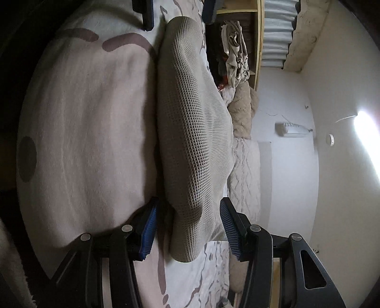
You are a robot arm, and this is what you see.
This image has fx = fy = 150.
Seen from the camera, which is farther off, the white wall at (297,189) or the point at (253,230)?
the white wall at (297,189)

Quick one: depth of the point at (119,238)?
about 63 millimetres

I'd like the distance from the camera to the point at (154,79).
about 112 millimetres

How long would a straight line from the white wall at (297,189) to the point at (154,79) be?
about 1663 millimetres

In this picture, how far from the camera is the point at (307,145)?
about 1195 millimetres

